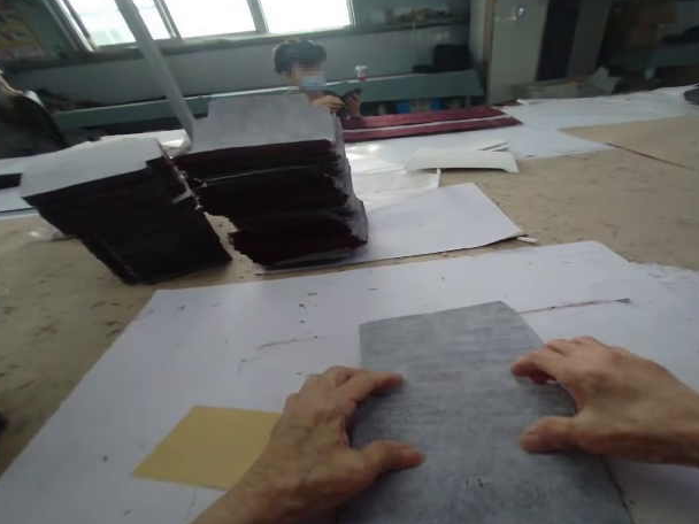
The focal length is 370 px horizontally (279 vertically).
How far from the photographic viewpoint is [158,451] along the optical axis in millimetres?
287

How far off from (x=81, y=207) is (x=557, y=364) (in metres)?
0.519

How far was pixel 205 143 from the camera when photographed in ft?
1.512

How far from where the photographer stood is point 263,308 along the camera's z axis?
0.447 meters

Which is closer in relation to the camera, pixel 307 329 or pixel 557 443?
pixel 557 443

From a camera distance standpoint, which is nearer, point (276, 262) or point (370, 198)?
point (276, 262)

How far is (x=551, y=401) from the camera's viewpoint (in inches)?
9.69

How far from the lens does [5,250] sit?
713mm

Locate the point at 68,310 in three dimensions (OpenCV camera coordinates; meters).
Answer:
(-0.351, 0.082, 0.505)

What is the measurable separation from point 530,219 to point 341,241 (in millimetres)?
298

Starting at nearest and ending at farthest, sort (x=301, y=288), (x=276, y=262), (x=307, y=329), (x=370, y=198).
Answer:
(x=307, y=329)
(x=301, y=288)
(x=276, y=262)
(x=370, y=198)

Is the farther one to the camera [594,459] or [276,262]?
[276,262]

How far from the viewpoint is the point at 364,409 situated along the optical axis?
27.5cm

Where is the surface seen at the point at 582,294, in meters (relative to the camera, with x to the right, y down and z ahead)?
(0.245, 0.046, 0.363)

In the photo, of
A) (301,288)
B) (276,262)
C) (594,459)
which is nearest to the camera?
(594,459)

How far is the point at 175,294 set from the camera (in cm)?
51.3

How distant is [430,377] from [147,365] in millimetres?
276

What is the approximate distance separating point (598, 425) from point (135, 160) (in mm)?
540

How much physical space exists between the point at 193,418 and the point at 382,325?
19.3cm

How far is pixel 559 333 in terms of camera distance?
1.039 feet

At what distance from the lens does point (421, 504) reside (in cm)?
20.7

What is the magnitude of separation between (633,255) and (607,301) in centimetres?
12.1

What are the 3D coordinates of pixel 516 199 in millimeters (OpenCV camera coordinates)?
(293, -144, 621)
